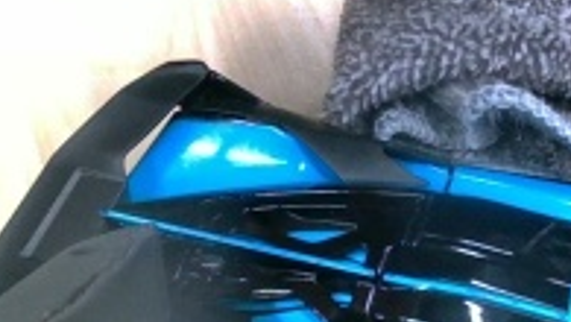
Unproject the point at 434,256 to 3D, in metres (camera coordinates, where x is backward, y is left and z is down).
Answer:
(-0.091, -0.022, 0.014)

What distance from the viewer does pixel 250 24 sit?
18.3 centimetres

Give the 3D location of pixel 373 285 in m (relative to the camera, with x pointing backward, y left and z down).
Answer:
(-0.091, -0.013, 0.018)

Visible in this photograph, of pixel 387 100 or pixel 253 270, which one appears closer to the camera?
pixel 253 270

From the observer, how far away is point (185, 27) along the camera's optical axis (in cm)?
18.7

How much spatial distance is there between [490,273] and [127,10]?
14.3 centimetres

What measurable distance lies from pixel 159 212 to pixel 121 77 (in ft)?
0.244

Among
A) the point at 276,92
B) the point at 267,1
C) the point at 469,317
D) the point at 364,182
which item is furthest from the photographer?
the point at 267,1

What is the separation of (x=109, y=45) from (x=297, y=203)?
0.101 m

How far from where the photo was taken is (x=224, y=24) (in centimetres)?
18.5

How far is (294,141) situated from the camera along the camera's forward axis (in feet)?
0.381

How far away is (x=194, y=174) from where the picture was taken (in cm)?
11.7

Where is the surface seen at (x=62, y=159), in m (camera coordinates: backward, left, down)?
(-0.119, 0.037, 0.000)

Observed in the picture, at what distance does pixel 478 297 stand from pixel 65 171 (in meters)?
0.073

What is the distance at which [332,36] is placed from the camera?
0.174 meters

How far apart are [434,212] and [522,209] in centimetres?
1.4

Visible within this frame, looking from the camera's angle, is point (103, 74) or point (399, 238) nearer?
point (399, 238)

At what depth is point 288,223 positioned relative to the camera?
0.342ft

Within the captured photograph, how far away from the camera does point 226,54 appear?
0.582ft

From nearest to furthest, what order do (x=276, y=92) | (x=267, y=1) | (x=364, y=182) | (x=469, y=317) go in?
1. (x=469, y=317)
2. (x=364, y=182)
3. (x=276, y=92)
4. (x=267, y=1)

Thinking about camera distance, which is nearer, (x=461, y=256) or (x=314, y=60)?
(x=461, y=256)

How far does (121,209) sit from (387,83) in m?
0.053

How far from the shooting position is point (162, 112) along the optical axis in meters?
0.122
